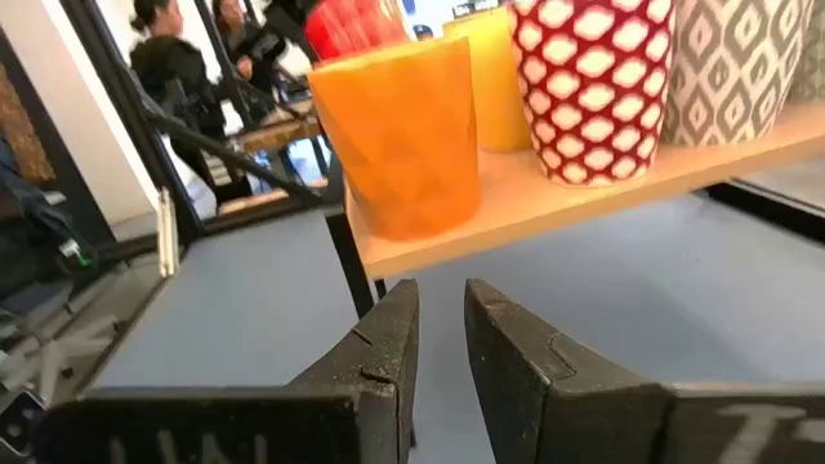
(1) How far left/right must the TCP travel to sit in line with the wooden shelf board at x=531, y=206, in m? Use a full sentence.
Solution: The horizontal offset in the image from the tool tip to the wooden shelf board at x=531, y=206 is 0.056 m right.
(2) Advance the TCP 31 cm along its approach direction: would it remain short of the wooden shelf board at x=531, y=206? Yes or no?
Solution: No
